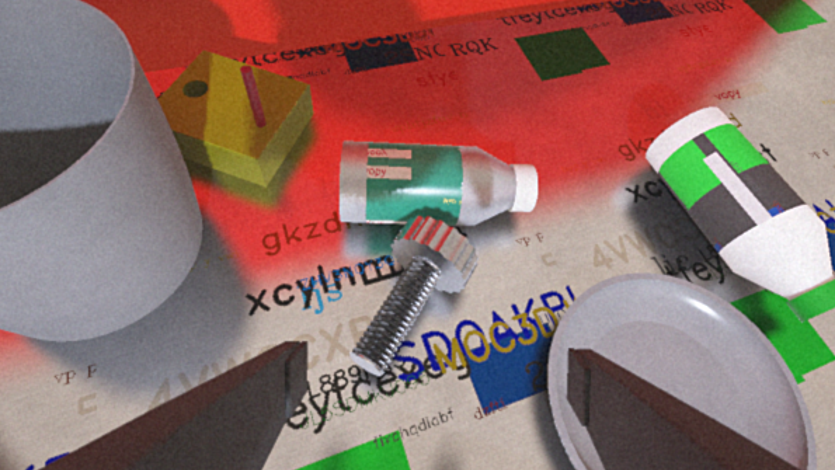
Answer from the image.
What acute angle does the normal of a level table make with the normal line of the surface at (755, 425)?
21°
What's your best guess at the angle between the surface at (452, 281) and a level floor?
90°
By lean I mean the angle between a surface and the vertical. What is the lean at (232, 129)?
90°
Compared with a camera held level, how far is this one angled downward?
61°
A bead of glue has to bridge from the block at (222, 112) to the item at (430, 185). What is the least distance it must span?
43 mm
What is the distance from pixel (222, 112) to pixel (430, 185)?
144 mm
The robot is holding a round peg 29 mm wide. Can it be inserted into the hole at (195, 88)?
No
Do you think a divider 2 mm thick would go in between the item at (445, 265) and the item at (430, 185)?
Yes
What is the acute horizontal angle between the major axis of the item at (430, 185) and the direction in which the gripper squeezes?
3°
